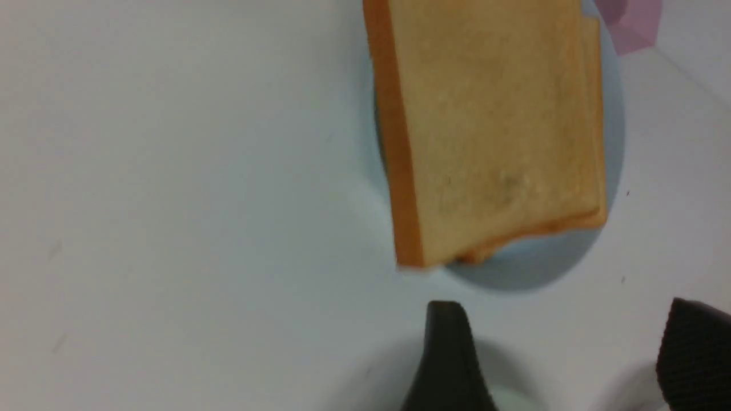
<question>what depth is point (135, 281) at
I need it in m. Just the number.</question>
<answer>0.205</answer>
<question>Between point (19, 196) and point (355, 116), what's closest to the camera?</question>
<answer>point (19, 196)</answer>
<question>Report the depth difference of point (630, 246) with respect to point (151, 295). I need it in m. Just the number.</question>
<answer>0.168</answer>
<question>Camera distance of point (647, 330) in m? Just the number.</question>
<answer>0.383</answer>
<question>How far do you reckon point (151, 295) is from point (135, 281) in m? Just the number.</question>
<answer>0.008</answer>
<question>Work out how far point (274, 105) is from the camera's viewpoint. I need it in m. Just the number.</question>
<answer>0.241</answer>
